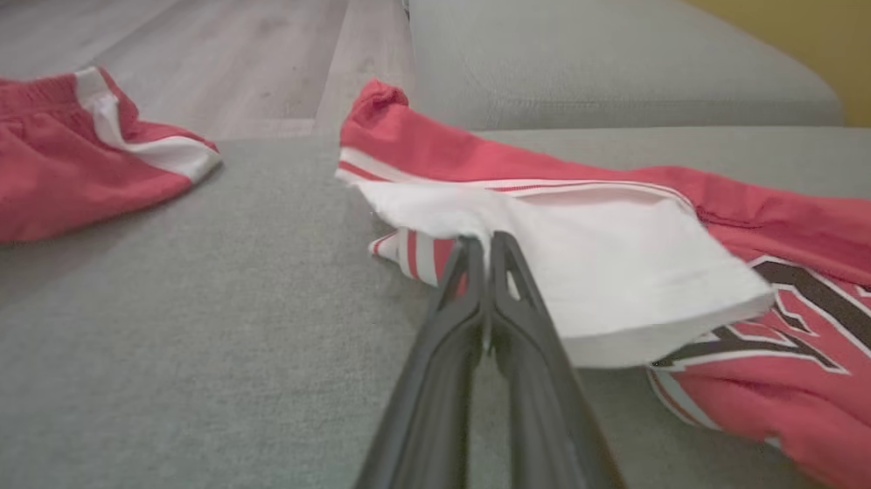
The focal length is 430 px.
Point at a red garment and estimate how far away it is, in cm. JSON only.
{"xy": [31, 148], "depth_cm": 18.3}
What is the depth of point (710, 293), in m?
0.136
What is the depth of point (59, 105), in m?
0.198
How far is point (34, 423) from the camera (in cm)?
13.4
